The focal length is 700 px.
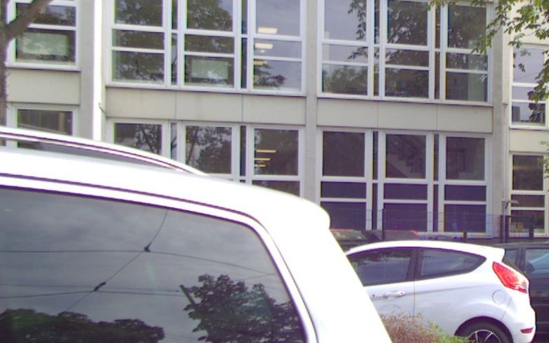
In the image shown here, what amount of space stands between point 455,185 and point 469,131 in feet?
5.12

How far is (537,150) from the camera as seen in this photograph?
2384 cm

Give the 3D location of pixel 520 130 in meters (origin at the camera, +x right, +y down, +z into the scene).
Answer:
(8.74, -1.42, 23.74)

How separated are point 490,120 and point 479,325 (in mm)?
13456

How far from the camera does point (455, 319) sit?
7.33 meters

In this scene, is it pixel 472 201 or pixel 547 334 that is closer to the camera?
pixel 547 334

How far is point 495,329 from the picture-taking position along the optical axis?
7184 mm

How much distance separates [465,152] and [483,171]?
71.4 inches

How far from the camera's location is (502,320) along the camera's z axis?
7.41 meters

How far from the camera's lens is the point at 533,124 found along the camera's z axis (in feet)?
78.4

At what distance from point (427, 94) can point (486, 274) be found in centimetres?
1291

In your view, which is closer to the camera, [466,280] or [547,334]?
[466,280]

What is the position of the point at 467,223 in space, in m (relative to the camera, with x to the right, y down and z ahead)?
(5.66, 1.41, 19.55)

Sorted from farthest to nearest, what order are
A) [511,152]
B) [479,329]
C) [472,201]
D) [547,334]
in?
[511,152] → [472,201] → [547,334] → [479,329]

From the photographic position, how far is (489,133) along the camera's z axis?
19.7 m

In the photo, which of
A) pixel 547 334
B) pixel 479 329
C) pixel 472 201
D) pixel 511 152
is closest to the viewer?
pixel 479 329

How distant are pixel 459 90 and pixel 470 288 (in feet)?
47.8

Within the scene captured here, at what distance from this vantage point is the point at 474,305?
7.31 metres

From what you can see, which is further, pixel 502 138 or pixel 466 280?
pixel 502 138

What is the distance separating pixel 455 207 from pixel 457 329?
12.6 m

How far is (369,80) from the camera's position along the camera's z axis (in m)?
19.5

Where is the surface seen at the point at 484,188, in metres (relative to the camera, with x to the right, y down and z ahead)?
(6.18, 0.44, 19.62)

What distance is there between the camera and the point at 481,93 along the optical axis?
20055 mm
